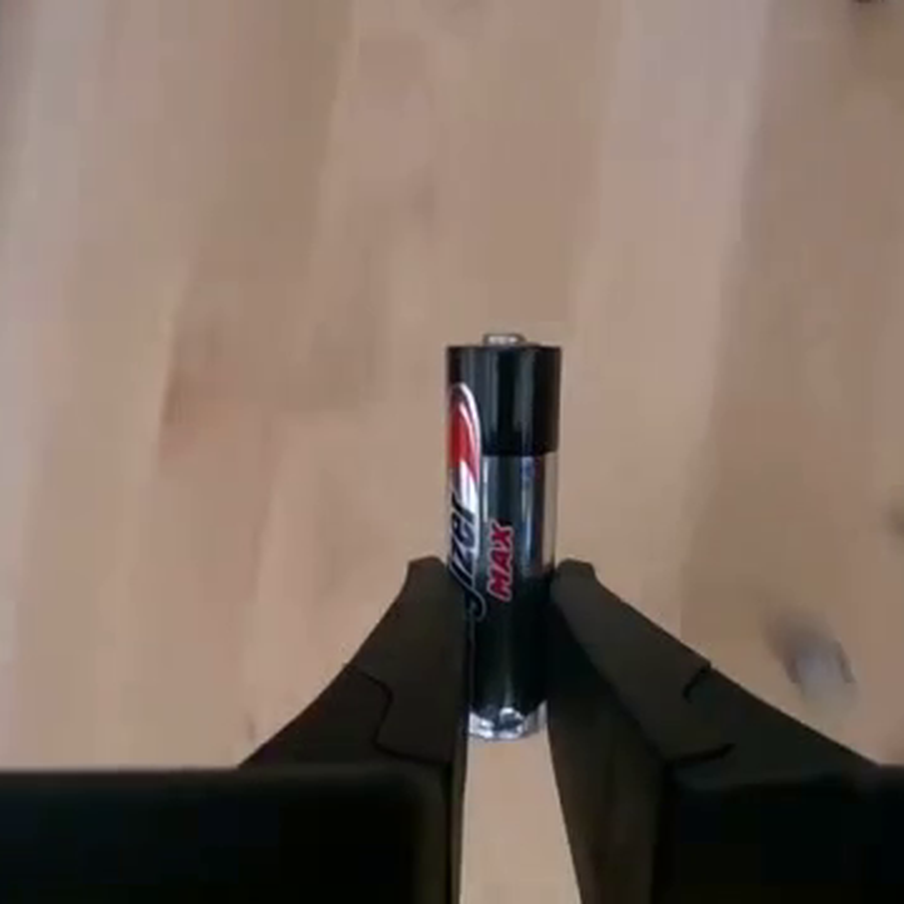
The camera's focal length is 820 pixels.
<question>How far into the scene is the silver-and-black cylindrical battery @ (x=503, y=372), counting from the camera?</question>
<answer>8.6 cm or so.</answer>
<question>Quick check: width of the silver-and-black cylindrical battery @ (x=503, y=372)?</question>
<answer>Around 1.2 cm across.</answer>
